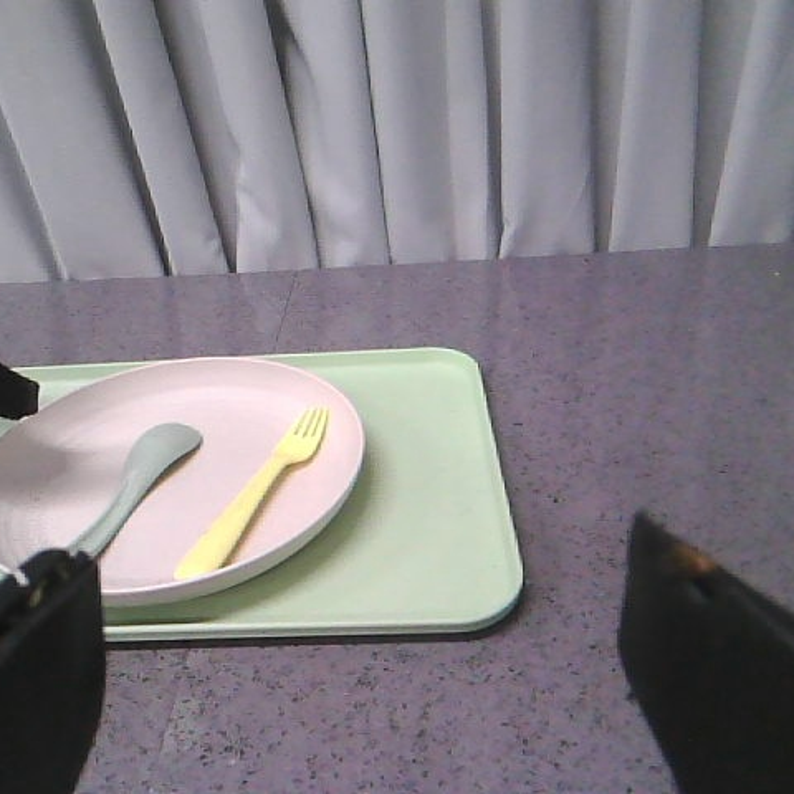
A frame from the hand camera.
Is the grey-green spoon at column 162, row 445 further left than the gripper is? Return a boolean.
true
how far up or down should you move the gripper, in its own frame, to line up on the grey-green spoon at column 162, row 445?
14.6 centimeters down
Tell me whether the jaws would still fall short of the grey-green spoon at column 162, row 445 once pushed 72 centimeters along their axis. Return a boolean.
false
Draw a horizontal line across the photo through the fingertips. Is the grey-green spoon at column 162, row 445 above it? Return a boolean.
true
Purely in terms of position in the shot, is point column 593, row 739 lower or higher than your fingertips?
lower
